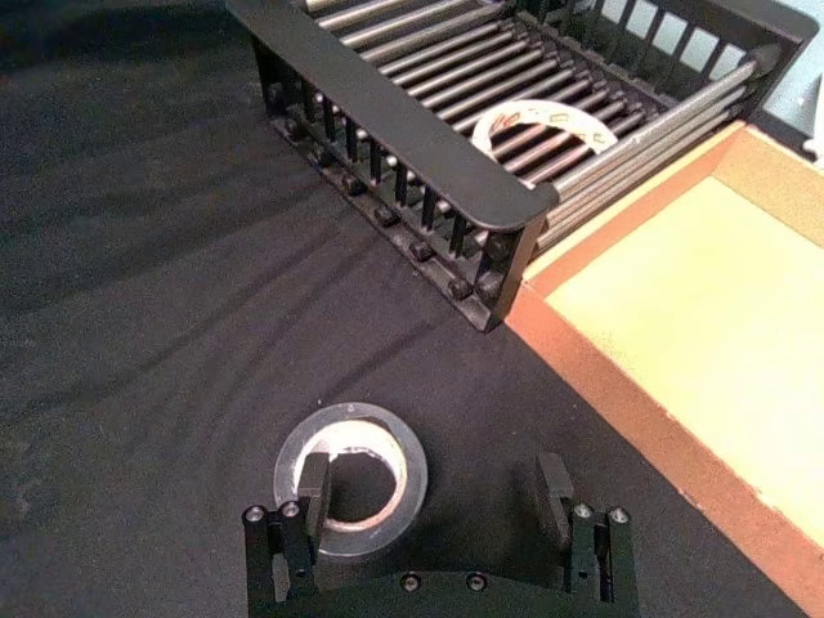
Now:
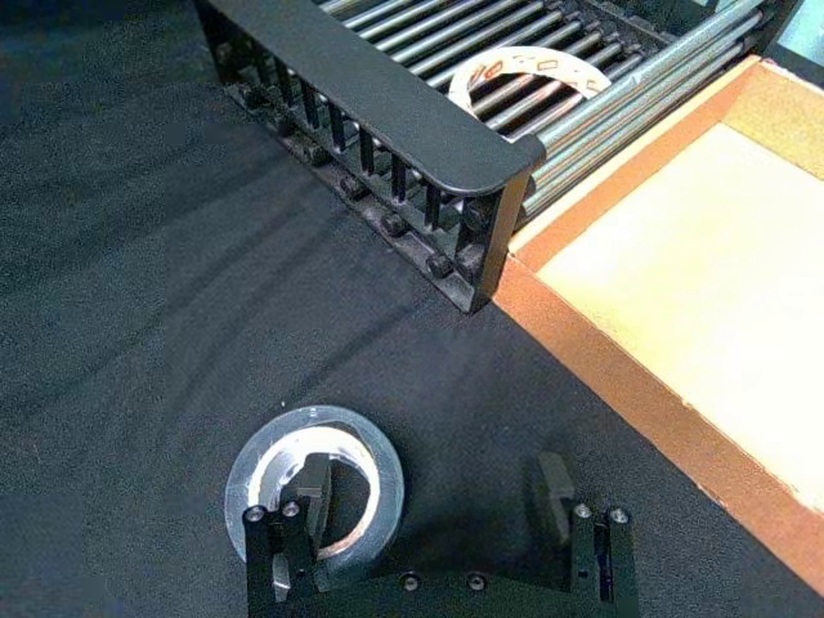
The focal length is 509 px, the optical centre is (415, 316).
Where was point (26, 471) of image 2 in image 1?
[94, 448]
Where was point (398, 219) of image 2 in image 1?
[425, 246]
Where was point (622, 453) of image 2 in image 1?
[614, 459]
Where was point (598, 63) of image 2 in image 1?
[603, 118]
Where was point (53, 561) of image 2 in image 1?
[118, 526]
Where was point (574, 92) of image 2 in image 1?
[582, 142]
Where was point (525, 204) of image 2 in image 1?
[539, 239]
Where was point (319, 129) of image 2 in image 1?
[358, 163]
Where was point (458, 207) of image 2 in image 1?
[479, 238]
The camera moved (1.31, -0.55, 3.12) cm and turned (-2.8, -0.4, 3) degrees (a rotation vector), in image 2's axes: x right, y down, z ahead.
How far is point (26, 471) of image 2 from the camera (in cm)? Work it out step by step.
Match in image 1: (94, 448)
Lens distortion: small
Without the rotation = (94, 448) rotated by (2.8, 0.4, -3) degrees = (109, 437)
Parallax in x = 109 - 26 = 83 px
Pixels from centre = 109 - 415 = -306 px
Depth = (focal length * move right - pixels from centre * move ahead) / parallax = (509 * 1.31 - (-306) * 3.12) / 83 = (666.79 - (-954.72)) / 83 = 1621.51 / 83 = 19.5 cm
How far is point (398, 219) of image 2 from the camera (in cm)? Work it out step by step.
Match in image 1: (425, 246)
Lens distortion: small
Without the rotation = (425, 246) rotated by (2.8, 0.4, -3) degrees = (424, 220)
Parallax in x = 424 - 398 = 26 px
Pixels from centre = 424 - 415 = 9 px
Depth = (focal length * move right - pixels from centre * move ahead) / parallax = (509 * 1.31 - 9 * 3.12) / 26 = (666.79 - 28.08) / 26 = 638.71 / 26 = 24.6 cm
